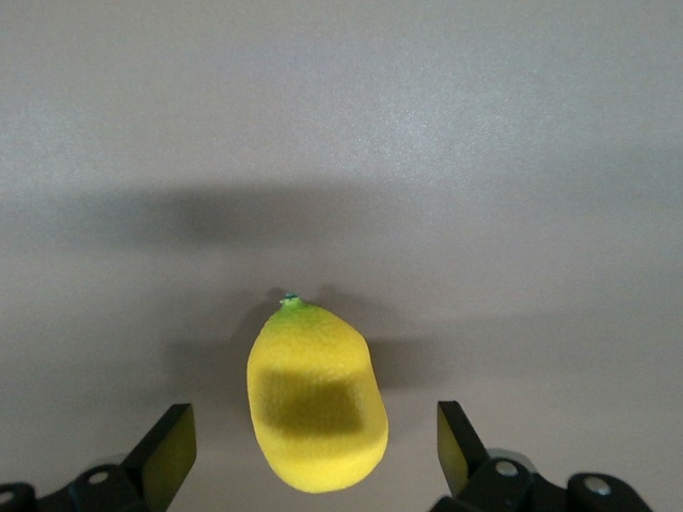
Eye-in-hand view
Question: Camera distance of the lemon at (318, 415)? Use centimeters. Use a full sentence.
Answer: The camera sees the lemon at (318, 415) at a depth of 17 centimeters.

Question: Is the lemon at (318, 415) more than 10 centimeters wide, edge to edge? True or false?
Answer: False.

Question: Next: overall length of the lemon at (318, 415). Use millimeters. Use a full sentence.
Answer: Based on the photo, the length of the lemon at (318, 415) is estimated at 86 millimeters.

